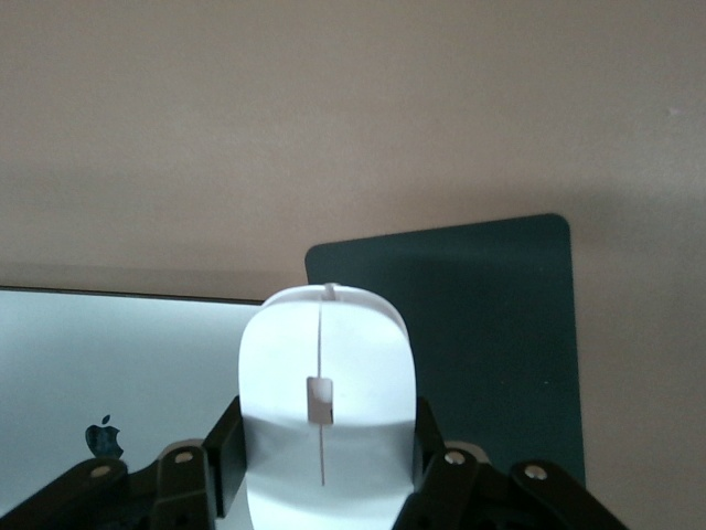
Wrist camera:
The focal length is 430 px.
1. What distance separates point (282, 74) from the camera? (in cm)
25.9
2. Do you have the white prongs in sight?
No.
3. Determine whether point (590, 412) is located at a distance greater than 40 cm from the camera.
No.
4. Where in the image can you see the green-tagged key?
Green-tagged key not visible.
